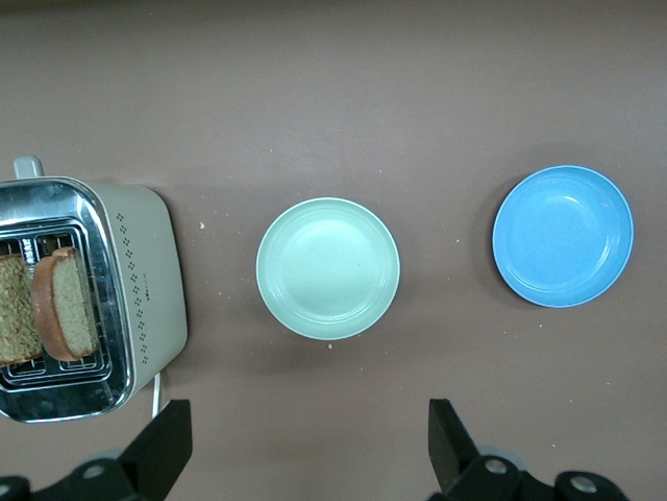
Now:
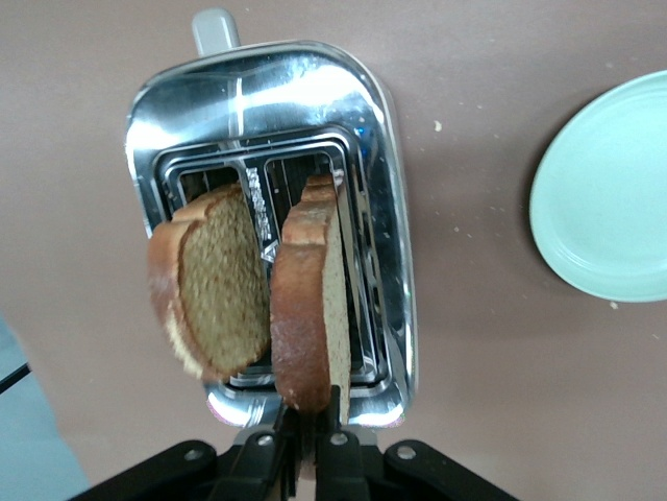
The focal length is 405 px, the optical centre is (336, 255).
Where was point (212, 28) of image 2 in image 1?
[25, 166]
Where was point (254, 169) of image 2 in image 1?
[28, 240]
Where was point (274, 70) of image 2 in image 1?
[40, 190]
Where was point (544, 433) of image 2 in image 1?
[303, 455]
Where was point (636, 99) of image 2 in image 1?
[310, 213]
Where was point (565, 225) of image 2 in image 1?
[286, 290]
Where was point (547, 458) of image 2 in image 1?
[309, 479]
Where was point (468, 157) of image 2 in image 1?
[223, 245]
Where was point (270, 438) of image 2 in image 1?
on the gripper
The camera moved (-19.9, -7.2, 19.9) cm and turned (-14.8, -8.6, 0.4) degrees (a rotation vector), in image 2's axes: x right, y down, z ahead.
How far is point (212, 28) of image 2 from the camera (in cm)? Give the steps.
In image 1: (25, 166)
Lens distortion: small
With the camera's turn undone = (25, 166) rotated by (14.8, 8.6, -0.4) degrees = (89, 65)
Shift in x = 89 - 212 = -123 px
Pixels from centre = 89 - 336 = -247 px
Depth = (focal length × move right - pixels from centre × move ahead) / shift = (405 × (-19.9) - (-247) × 19.9) / (-123) = (-8059.5 - (-4915.3)) / (-123) = -3144.2 / (-123) = 25.6 cm
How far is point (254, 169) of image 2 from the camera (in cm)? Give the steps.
In image 1: (28, 240)
Lens distortion: small
With the camera's turn undone = (28, 240) rotated by (14.8, 8.6, -0.4) degrees = (104, 140)
Shift in x = 104 - 254 = -150 px
Pixels from centre = 104 - 336 = -232 px
Depth = (focal length × move right - pixels from centre × move ahead) / shift = (405 × (-19.9) - (-232) × 19.9) / (-150) = (-8059.5 - (-4616.8)) / (-150) = -3442.7 / (-150) = 23.0 cm
